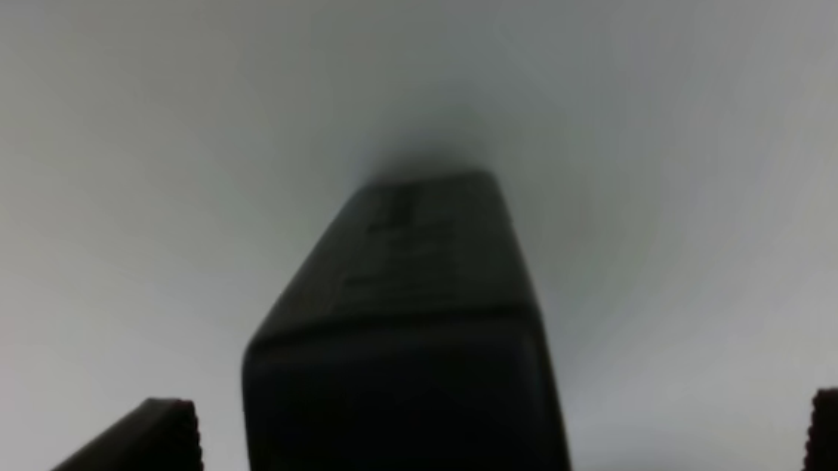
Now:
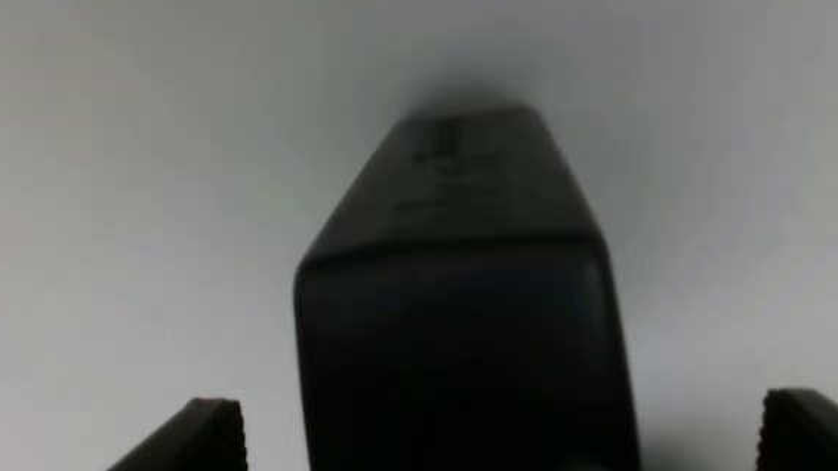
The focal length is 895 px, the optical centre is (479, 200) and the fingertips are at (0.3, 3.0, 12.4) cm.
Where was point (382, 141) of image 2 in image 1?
[341, 209]
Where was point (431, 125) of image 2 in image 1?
[390, 192]
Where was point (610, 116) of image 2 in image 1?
[568, 178]
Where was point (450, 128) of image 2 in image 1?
[407, 195]
